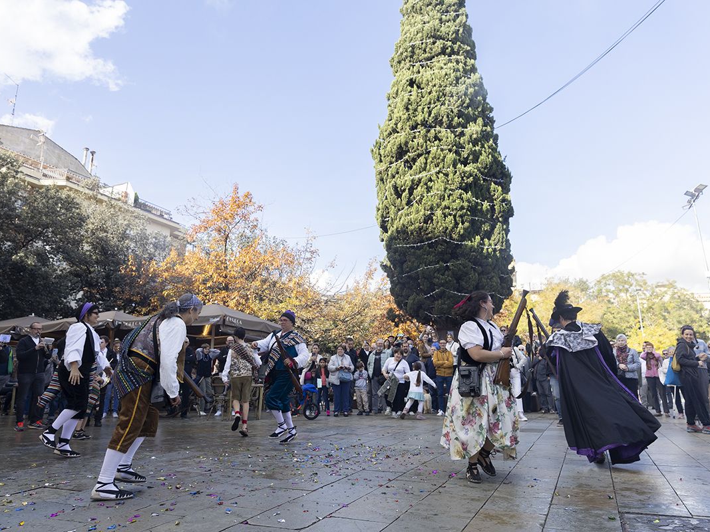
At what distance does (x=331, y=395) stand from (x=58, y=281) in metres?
13.0

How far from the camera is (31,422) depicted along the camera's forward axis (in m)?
10.1

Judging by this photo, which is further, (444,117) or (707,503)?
(444,117)

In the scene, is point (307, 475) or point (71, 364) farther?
point (71, 364)

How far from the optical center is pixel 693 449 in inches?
274

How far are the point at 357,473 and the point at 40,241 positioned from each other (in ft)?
74.5

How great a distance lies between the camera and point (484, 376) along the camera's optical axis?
4870mm

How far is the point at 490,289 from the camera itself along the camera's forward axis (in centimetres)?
2086

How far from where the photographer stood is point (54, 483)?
4.49 m

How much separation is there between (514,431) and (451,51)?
68.7ft

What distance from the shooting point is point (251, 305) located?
22.7 m

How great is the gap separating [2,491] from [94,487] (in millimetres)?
691

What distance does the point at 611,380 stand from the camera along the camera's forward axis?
18.3 ft

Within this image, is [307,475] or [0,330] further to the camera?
[0,330]

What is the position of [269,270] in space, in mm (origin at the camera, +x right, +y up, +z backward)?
(-3987, -233, -24327)

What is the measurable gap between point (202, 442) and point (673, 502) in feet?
19.7

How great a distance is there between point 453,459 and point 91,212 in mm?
28407

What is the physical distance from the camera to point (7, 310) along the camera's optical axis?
20.7 m

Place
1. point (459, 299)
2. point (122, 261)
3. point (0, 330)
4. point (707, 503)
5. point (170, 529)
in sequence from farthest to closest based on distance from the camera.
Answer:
point (122, 261) > point (459, 299) > point (0, 330) > point (707, 503) > point (170, 529)

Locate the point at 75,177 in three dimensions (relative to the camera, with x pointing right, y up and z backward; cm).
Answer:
(-2092, 665, -3877)

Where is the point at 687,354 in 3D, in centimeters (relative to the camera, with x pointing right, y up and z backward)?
(576, -153, -905)

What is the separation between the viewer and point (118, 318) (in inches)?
547

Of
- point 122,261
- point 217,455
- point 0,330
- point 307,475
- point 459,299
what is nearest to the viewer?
point 307,475
